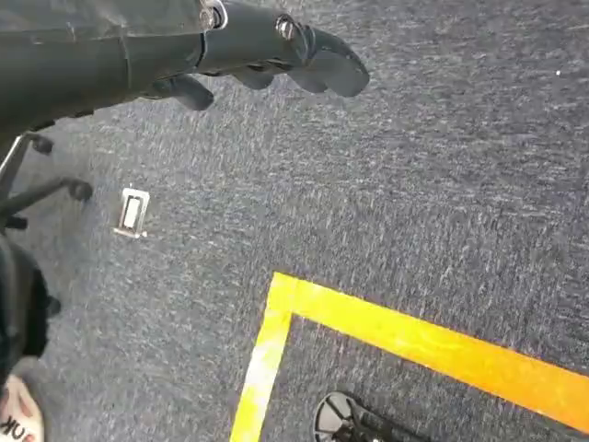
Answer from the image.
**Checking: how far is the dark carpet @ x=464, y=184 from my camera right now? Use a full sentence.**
The camera sees the dark carpet @ x=464, y=184 at a depth of 54.7cm.

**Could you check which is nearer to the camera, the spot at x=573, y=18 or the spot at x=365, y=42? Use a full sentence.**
Comparing the spot at x=573, y=18 with the spot at x=365, y=42, the nearer to the camera is the spot at x=573, y=18.

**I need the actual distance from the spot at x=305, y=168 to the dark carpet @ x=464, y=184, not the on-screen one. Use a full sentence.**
The dark carpet @ x=464, y=184 lies at a distance from the spot at x=305, y=168 of about 25.9cm.

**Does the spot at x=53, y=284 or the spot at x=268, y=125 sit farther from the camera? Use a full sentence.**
Of the spot at x=53, y=284 and the spot at x=268, y=125, the camera is farther from the spot at x=53, y=284.

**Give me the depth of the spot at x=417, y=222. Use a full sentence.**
The depth of the spot at x=417, y=222 is 57.4cm.

